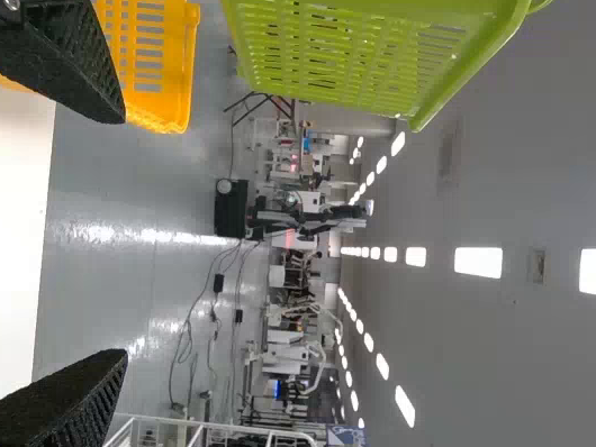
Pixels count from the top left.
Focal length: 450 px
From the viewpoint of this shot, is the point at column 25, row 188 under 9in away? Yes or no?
no

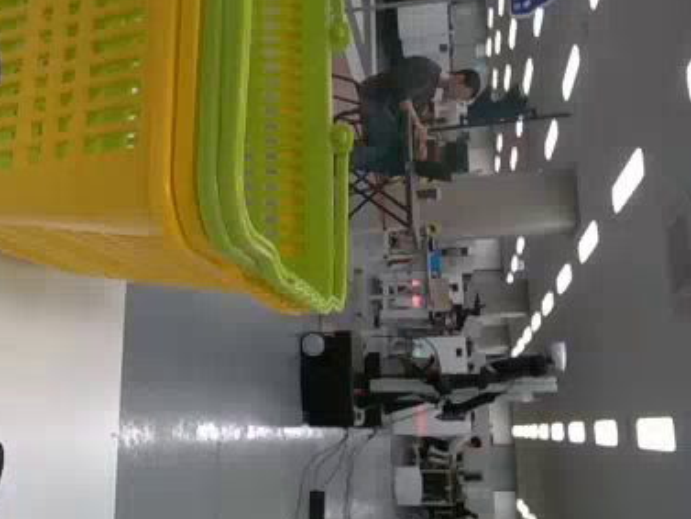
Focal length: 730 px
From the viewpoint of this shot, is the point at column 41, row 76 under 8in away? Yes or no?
no

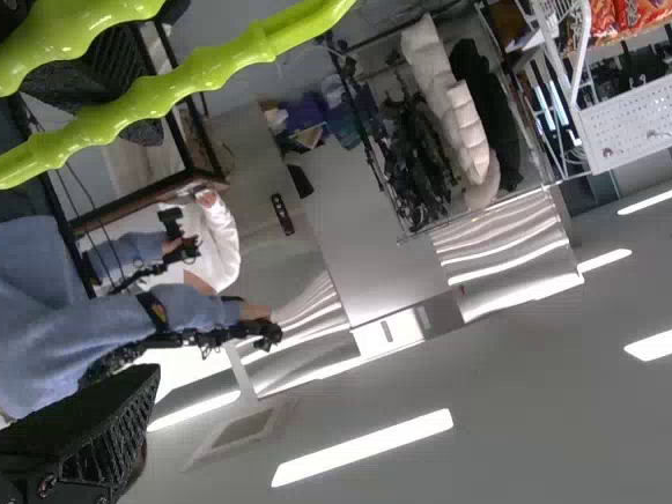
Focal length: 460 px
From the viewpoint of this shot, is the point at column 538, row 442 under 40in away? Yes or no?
no

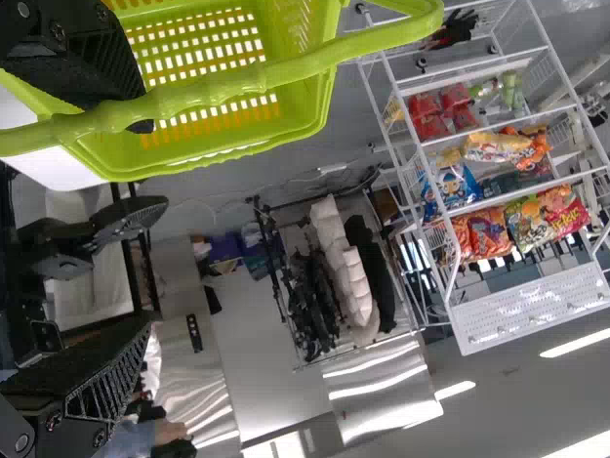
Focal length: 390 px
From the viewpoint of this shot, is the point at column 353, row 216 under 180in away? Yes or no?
yes

